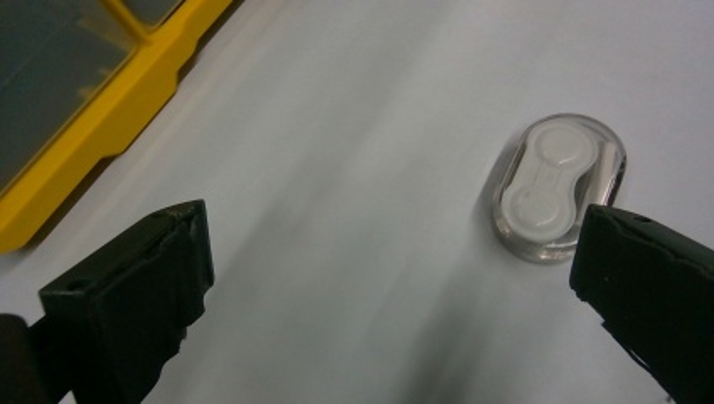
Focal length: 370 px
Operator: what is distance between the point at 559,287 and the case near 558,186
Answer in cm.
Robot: 4.1cm
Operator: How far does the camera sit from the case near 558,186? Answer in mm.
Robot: 145mm
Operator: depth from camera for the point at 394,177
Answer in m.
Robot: 0.177m
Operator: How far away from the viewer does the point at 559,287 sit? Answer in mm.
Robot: 147mm
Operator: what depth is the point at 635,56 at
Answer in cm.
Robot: 18.2cm
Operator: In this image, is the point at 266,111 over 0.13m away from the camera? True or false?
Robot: true
